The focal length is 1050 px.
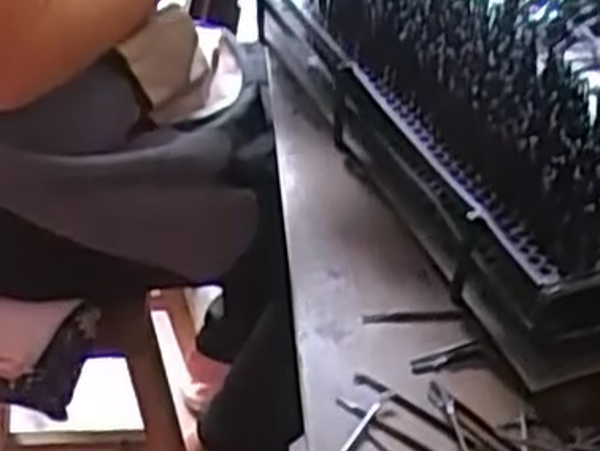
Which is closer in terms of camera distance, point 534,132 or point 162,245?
point 534,132

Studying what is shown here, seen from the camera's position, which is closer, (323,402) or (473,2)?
(323,402)

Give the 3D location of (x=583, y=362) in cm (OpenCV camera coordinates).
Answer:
(17.5, 8.5, 65.1)

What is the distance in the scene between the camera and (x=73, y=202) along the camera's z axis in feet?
2.973

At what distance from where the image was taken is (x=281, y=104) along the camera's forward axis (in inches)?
39.82

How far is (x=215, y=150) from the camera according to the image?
961mm

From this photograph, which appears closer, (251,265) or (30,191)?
(30,191)

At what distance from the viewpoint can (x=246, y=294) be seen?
3.980ft

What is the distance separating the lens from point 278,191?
35.59 inches

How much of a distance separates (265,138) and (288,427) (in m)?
0.440

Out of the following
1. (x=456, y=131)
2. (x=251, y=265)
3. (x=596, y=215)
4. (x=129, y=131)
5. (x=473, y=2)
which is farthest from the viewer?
(x=251, y=265)

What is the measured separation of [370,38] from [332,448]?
36.3cm

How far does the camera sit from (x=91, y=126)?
3.198ft

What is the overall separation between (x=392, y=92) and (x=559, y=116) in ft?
0.516

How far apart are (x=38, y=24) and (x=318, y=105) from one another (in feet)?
0.807

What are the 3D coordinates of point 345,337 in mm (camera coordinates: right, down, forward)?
(31, 76, 711)

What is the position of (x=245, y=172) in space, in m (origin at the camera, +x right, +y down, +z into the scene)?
(-0.049, -0.048, 0.946)

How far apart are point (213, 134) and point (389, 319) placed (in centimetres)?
33.6

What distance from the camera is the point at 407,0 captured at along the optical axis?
832 millimetres

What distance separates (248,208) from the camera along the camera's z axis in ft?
3.035

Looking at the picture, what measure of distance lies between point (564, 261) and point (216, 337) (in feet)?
2.445

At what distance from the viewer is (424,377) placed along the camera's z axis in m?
0.675

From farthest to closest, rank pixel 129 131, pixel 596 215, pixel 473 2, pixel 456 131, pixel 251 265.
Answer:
pixel 251 265
pixel 129 131
pixel 473 2
pixel 456 131
pixel 596 215
